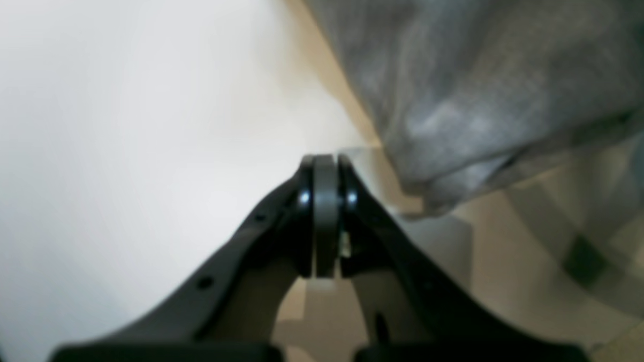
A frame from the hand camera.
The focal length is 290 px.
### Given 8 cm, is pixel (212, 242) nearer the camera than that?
No.

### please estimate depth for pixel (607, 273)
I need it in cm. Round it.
12

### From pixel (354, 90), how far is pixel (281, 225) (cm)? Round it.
7

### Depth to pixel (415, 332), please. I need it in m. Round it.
0.06

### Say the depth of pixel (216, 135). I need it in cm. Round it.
15

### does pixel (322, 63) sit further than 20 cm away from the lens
No.

